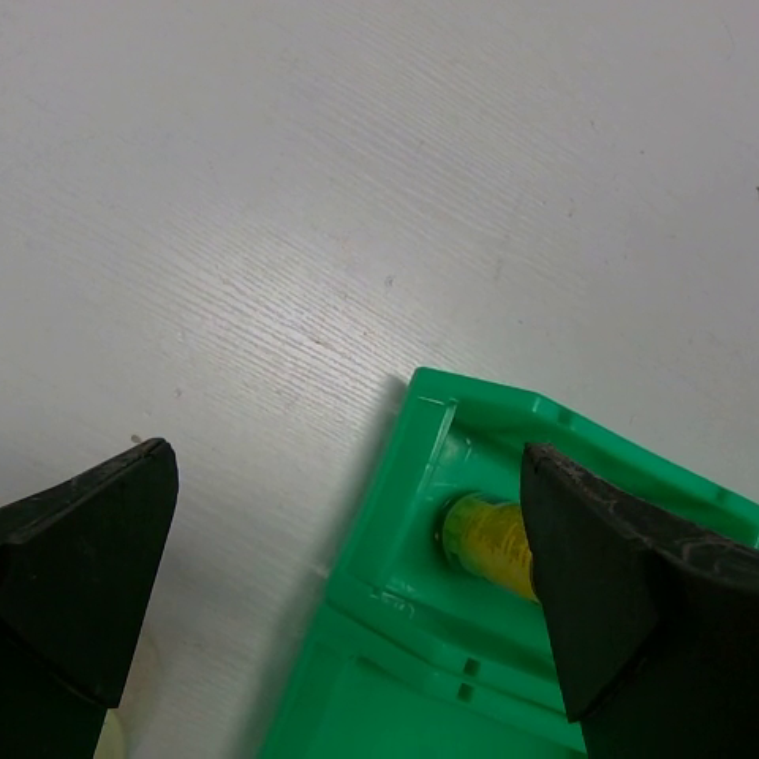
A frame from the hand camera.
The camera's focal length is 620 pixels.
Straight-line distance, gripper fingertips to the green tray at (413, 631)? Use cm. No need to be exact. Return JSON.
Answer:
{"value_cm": 14}
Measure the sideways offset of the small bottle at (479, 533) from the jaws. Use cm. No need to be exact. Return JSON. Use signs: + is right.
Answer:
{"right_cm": 6}
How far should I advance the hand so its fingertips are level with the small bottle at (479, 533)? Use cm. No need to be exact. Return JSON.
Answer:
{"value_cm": 4}
